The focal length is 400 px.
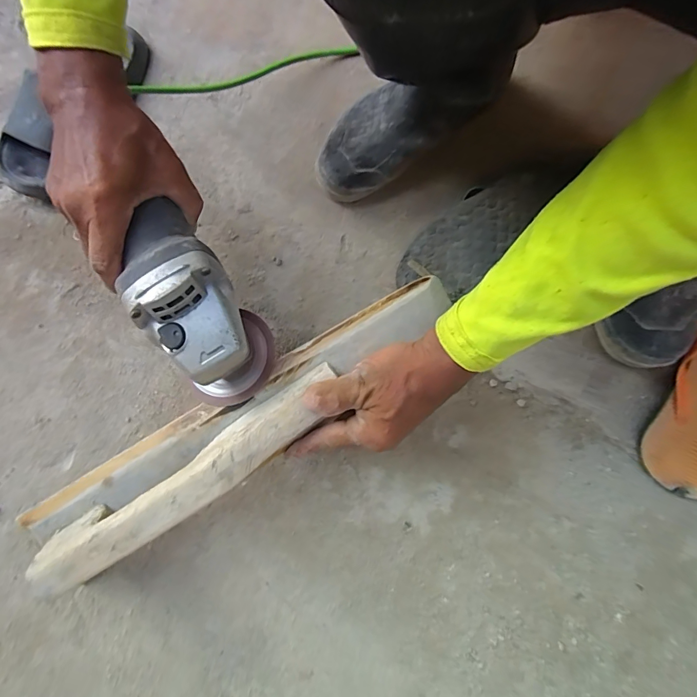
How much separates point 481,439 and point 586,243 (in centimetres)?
23.3

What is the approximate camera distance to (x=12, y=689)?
0.983 feet

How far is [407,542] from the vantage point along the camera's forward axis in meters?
0.38

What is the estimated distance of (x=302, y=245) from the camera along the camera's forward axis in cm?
45.6

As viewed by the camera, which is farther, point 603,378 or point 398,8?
point 603,378

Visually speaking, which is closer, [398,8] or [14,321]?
[398,8]

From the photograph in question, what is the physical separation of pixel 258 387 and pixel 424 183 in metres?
0.31

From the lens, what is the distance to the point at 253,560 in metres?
0.35

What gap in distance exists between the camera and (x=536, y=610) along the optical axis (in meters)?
0.38

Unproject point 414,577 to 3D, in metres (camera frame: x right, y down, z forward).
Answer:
(0.055, 0.202, 0.370)

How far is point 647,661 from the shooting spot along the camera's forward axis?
37.8cm

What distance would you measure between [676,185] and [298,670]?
417 millimetres

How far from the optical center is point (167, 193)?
0.29m

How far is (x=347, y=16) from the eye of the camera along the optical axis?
24.4cm

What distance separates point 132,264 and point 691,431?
0.52m

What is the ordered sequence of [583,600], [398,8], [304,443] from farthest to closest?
[583,600] > [304,443] > [398,8]

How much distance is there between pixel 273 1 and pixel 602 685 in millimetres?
798

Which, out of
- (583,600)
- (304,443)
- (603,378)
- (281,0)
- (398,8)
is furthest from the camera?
(281,0)

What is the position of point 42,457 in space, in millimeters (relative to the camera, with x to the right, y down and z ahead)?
(-294, 104, 352)

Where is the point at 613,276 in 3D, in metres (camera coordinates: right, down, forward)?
(0.139, -0.039, 0.235)

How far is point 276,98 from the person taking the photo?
49.1cm

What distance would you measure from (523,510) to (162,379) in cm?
37.2

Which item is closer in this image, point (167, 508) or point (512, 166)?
point (167, 508)
